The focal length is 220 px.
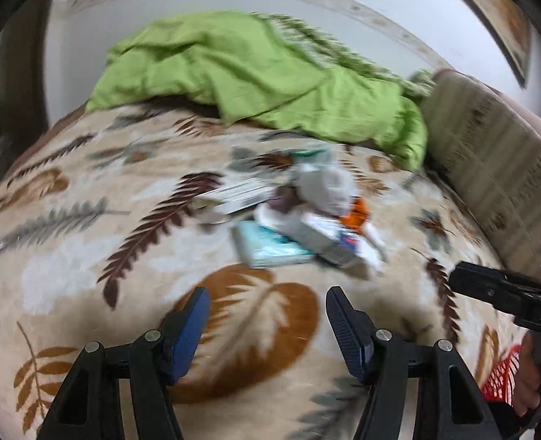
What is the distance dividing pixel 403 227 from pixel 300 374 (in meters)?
0.306

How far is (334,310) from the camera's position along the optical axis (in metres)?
0.100

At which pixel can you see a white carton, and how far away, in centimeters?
(336, 246), 21.8 centimeters

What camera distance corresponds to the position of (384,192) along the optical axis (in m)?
0.418

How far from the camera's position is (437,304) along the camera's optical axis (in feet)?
0.718

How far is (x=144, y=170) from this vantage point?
0.945ft

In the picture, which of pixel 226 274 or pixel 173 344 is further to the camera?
pixel 226 274

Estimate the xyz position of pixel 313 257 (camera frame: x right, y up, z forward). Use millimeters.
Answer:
(49, -42, 247)

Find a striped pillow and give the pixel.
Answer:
(487,154)

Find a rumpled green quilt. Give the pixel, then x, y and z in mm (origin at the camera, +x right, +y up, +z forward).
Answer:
(251, 74), at (-43, 337, 435)

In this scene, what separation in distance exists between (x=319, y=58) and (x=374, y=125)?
258 mm

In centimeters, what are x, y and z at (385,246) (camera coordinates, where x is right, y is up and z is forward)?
(16.5, -3.7, 29.0)

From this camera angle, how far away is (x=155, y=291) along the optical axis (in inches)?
6.55

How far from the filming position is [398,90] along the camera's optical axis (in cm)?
60.8

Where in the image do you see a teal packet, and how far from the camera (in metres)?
(269,246), 0.219 metres

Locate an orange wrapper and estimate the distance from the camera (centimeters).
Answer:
(358, 212), 25.8 centimeters

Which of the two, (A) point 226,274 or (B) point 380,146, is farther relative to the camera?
(B) point 380,146

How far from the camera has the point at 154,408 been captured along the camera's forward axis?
3.8 cm

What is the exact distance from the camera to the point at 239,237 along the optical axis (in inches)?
9.50

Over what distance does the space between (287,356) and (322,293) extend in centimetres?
7.7

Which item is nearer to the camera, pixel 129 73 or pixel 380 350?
pixel 380 350

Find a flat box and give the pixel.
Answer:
(233,197)
